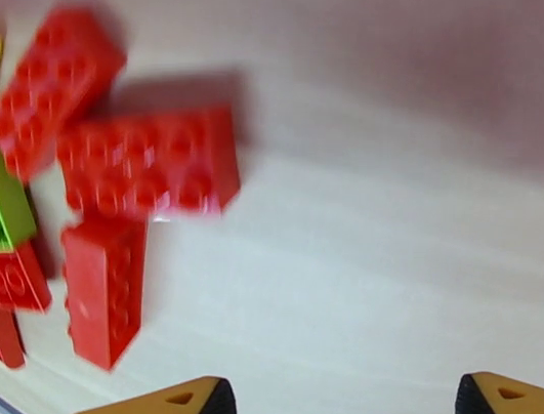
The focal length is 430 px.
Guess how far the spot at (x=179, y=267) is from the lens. I'd say 17 cm.
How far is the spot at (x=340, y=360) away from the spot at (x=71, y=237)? Around 11 cm.
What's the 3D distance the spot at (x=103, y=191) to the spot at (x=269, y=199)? About 6 cm, straight-line.
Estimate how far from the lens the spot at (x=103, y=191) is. Its depth is about 14 cm.
